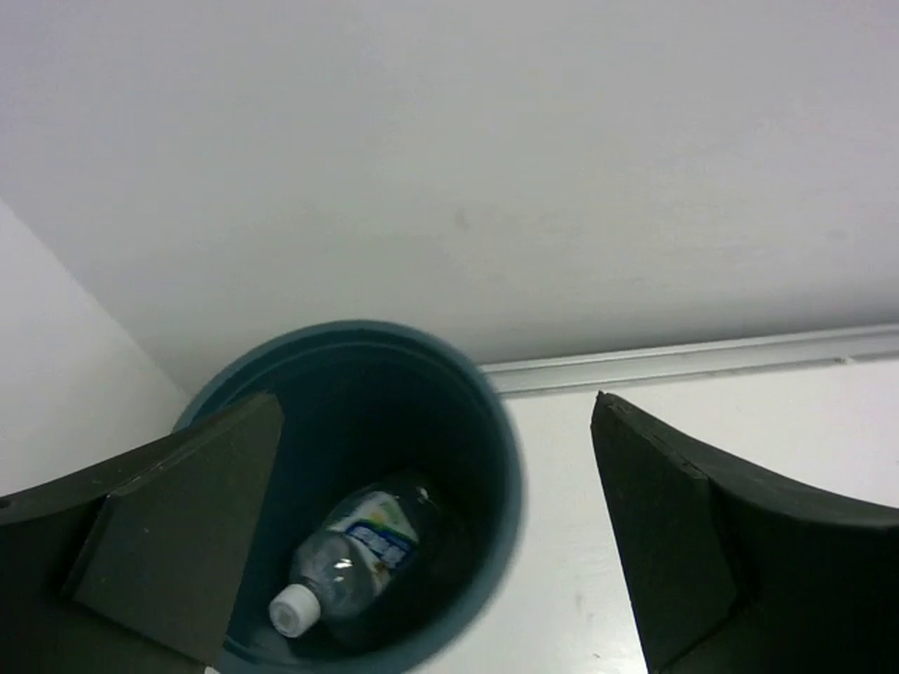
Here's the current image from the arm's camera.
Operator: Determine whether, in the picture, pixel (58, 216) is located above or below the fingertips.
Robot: Above
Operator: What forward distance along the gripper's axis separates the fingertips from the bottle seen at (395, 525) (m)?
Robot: Approx. 0.083 m
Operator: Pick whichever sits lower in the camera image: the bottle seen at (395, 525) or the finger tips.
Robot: The bottle seen at (395, 525)
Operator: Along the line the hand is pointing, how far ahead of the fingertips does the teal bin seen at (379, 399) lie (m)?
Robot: Approx. 0.165 m
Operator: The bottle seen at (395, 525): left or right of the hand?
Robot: Left
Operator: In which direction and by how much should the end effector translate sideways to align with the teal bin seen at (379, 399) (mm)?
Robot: Left by 52 mm
